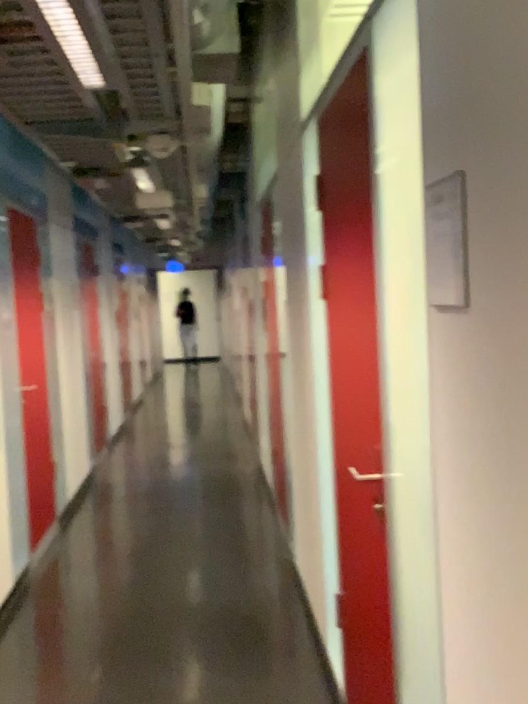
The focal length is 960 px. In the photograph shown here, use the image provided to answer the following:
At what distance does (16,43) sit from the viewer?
2.81 m

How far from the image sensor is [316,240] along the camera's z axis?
2.81 meters

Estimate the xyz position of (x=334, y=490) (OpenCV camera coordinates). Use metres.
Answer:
(0.23, 0.46, 3.19)

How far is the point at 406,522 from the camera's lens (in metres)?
2.02

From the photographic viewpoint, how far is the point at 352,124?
266 cm

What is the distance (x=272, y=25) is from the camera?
3972 mm

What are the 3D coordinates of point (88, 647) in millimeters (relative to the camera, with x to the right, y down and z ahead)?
(-776, 1309, 4245)

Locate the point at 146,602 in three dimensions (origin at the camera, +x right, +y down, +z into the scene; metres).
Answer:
(-0.59, 1.26, 4.80)

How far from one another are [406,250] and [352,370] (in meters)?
1.16

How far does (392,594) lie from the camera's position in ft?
7.01

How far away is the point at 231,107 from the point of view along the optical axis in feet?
13.1

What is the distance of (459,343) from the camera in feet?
5.21

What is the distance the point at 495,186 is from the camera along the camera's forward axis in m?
1.35
